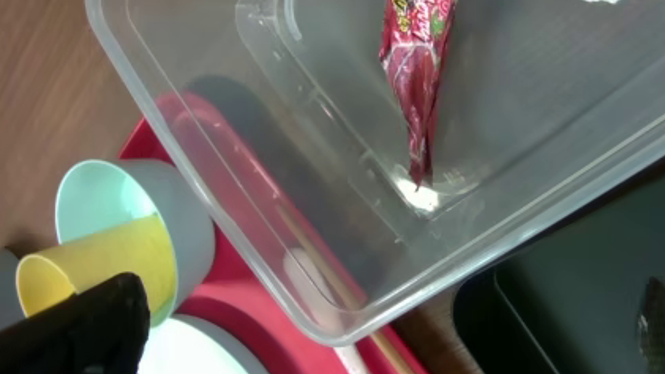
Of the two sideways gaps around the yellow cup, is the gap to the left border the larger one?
no
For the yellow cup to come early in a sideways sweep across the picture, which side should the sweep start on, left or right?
left
